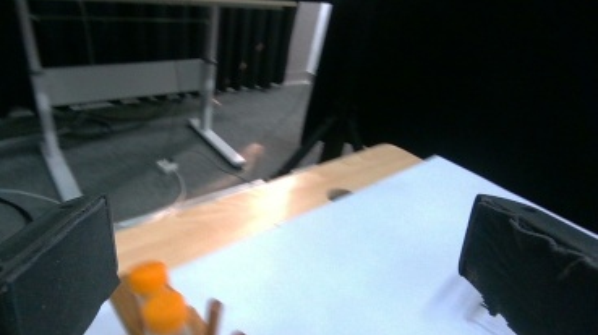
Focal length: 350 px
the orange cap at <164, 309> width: 1.9 cm
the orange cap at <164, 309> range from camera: 16.4 cm
